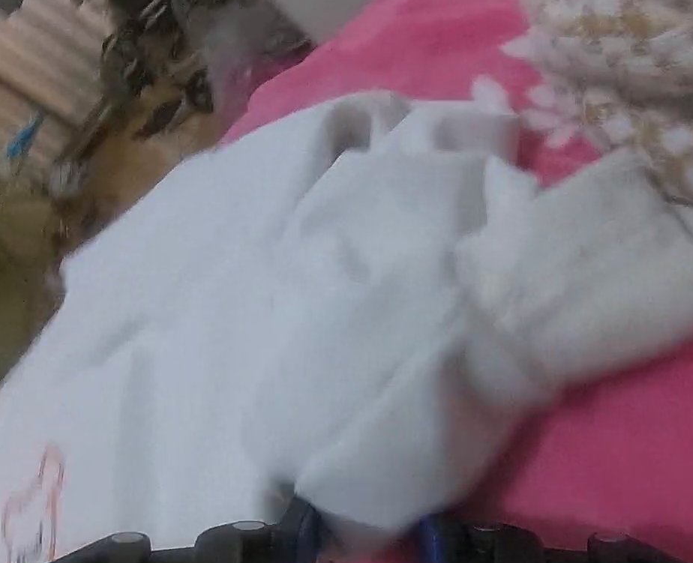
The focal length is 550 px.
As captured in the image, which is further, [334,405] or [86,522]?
[86,522]

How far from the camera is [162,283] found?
0.251 m

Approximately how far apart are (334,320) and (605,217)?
68 millimetres

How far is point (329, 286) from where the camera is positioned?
0.455ft

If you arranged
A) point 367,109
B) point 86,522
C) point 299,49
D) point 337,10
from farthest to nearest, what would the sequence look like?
point 299,49 > point 337,10 > point 86,522 > point 367,109

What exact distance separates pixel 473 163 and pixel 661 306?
0.060m

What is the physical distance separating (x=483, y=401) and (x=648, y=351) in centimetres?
4.2

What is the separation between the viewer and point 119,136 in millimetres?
2499

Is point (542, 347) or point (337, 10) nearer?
point (542, 347)

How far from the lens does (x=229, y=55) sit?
1345mm

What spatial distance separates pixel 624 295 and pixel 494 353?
0.033 meters

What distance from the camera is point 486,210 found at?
0.134 meters

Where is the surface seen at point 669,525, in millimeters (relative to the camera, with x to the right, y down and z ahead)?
(75, 54, 104)

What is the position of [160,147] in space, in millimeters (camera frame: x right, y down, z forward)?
(-694, -519, 1987)

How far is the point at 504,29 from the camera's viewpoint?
0.216m

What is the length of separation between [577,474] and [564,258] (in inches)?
2.13

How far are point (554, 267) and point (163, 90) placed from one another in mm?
1963

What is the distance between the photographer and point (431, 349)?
0.117 meters

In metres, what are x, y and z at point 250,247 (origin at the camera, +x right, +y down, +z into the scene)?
(-0.036, -0.013, 0.208)

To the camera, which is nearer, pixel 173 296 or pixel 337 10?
pixel 173 296

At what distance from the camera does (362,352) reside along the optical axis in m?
0.125

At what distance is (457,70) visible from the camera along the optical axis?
0.733 ft

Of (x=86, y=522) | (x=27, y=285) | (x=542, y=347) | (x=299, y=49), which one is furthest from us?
(x=27, y=285)
